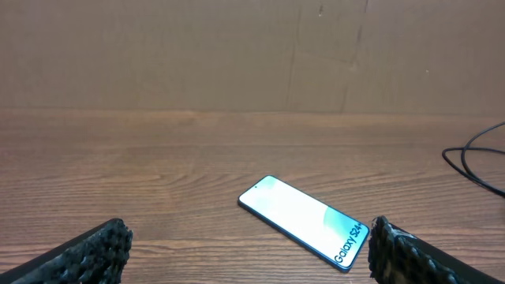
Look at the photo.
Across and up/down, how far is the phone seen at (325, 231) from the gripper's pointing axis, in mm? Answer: Right by 87 mm, then down by 158 mm.
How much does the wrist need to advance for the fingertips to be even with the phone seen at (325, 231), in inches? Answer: 6.2 in.
